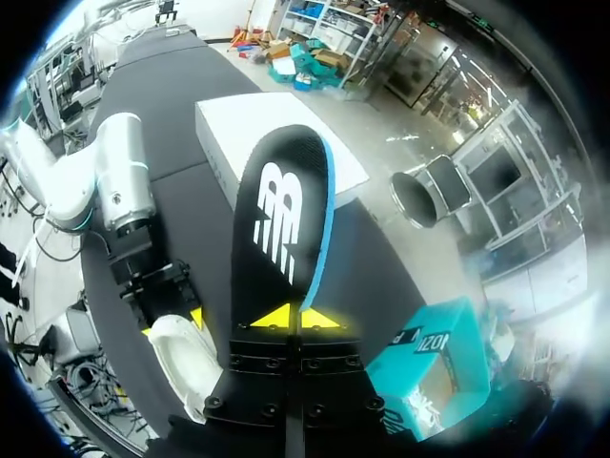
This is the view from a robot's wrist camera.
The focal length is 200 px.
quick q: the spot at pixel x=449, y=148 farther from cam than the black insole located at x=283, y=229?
yes
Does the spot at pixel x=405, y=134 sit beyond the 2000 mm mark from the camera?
yes
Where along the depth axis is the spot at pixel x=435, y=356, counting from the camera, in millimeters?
228 mm
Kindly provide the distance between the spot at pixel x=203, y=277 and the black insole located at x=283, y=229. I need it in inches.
11.1 in
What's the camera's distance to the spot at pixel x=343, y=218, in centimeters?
48.6 cm
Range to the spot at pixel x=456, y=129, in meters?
3.454 m
